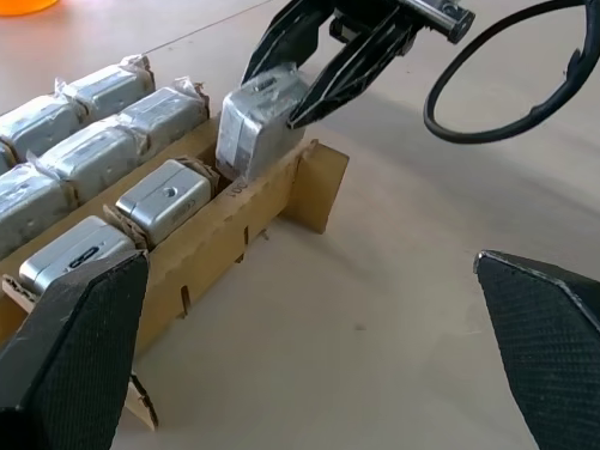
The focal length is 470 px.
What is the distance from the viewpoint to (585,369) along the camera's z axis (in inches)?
2.74

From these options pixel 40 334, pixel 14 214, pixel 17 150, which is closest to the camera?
pixel 40 334

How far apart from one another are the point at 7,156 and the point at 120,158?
5.2cm

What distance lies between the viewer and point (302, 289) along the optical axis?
22.7 cm

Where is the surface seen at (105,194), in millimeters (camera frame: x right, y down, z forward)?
(-88, -14, 210)

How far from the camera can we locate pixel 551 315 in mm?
78

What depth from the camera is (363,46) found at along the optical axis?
0.218 metres

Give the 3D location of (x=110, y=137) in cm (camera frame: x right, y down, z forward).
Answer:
(-8.9, -4.2, 21.8)

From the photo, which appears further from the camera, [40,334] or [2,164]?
[2,164]

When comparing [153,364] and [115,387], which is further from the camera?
[153,364]

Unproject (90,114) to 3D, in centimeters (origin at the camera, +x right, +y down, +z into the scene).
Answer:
(-11.0, -5.9, 24.3)

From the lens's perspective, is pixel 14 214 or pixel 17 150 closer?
pixel 14 214

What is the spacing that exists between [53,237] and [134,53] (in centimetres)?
23.1

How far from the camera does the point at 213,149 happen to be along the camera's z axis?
0.246m

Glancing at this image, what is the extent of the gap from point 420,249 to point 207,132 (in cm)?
12.9

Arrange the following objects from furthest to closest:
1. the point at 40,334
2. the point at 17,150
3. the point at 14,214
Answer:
the point at 17,150 → the point at 14,214 → the point at 40,334

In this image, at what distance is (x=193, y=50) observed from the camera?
0.382 m

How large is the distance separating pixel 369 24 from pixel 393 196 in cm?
9.7

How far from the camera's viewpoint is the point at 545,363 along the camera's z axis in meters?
0.079

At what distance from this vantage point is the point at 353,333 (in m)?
0.213

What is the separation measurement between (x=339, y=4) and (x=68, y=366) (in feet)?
0.736

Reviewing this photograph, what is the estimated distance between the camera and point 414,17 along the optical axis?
0.717ft

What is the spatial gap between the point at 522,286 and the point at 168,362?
0.487 ft
